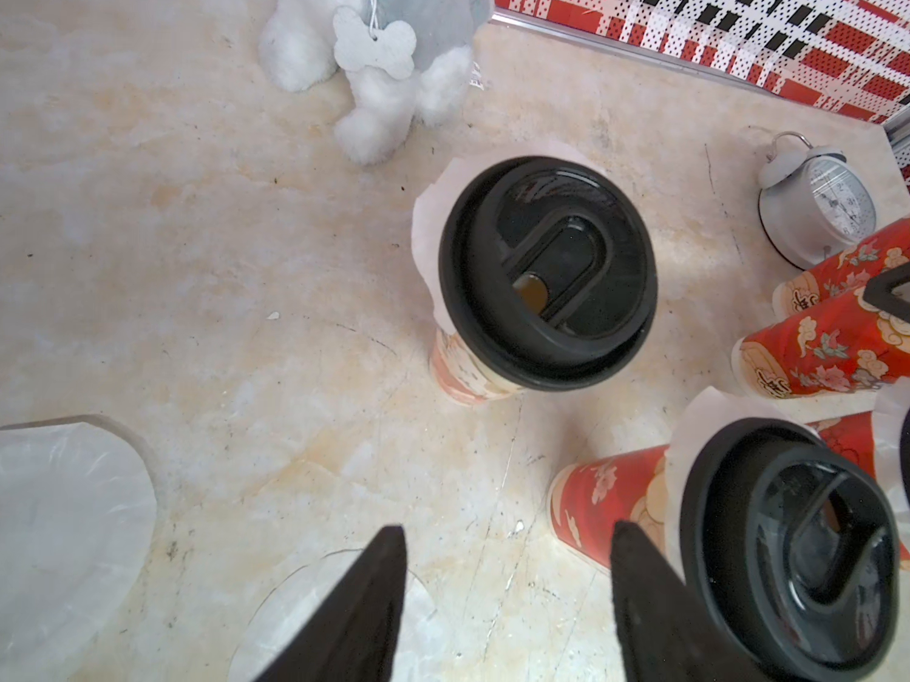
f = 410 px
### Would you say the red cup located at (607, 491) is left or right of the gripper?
Right

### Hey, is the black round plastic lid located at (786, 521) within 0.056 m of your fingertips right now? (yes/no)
No

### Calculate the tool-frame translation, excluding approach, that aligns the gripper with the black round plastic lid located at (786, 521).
Right: 0.098 m, down: 0.038 m

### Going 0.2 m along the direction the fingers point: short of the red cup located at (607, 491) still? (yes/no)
No

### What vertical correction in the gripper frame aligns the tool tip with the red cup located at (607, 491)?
Down: 0.092 m

